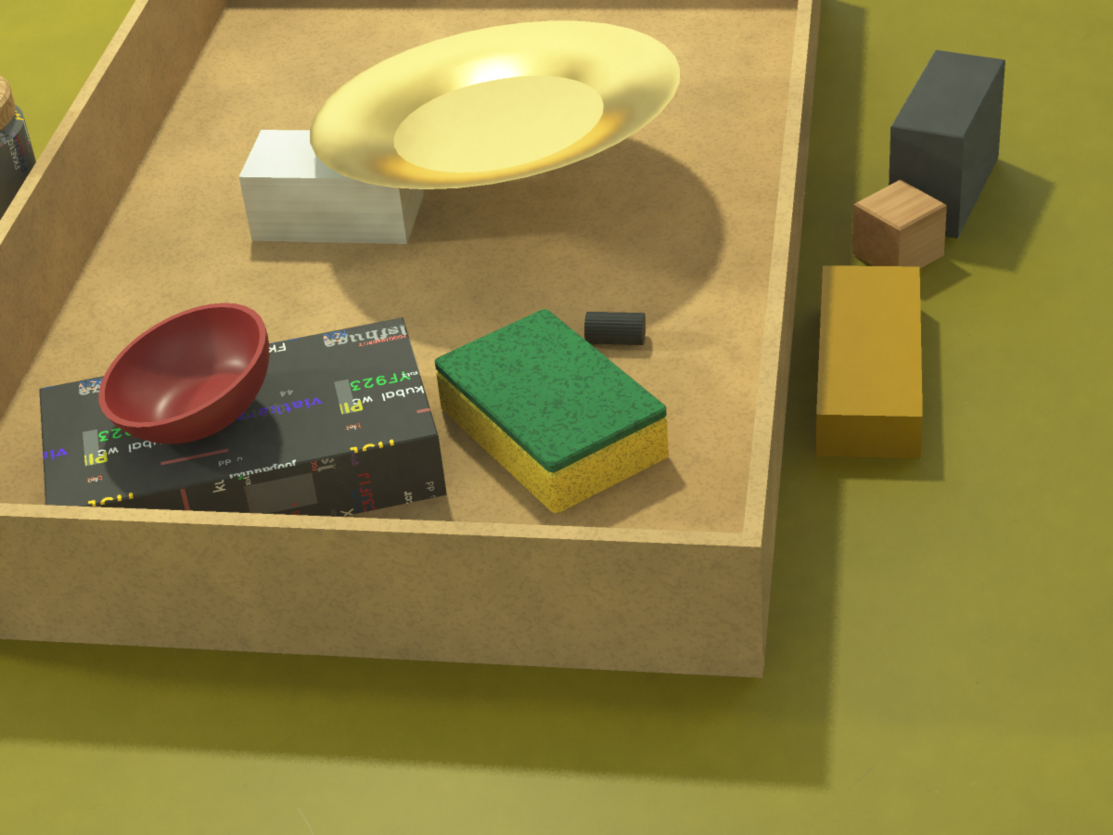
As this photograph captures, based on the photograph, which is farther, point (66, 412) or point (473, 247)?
point (473, 247)

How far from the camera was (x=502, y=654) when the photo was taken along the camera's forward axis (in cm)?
87.8

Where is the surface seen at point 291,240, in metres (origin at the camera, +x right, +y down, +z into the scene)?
(-0.147, -0.098, 1.142)

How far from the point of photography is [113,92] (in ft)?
3.849

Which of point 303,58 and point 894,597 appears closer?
point 894,597

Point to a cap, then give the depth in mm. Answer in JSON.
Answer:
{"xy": [615, 327], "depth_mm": 1036}

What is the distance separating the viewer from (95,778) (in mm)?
849

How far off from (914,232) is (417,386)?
0.279m

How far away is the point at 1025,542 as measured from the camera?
0.917 meters

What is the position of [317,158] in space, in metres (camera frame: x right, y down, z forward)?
(-0.131, -0.142, 1.128)

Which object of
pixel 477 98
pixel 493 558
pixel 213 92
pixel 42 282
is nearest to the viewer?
pixel 493 558

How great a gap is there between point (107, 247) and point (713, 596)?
18.70 inches

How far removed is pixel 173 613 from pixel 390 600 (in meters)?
0.099

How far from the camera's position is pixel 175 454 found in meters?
0.945

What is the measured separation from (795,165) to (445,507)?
0.251m

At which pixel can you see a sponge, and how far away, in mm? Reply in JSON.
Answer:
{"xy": [552, 409], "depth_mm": 959}

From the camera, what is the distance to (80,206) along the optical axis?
1.130 metres

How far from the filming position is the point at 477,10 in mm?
1335

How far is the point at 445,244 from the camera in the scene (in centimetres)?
112.8
